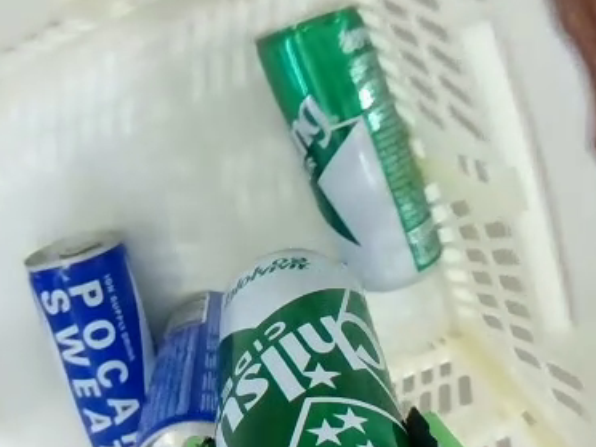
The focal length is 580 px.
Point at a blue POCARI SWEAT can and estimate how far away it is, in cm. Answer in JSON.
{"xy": [90, 350], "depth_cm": 27.0}
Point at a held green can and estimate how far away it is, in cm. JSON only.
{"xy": [310, 438], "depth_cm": 11.7}
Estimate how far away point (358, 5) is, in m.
0.253
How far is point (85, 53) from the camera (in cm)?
26.7
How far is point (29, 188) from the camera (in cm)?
28.9
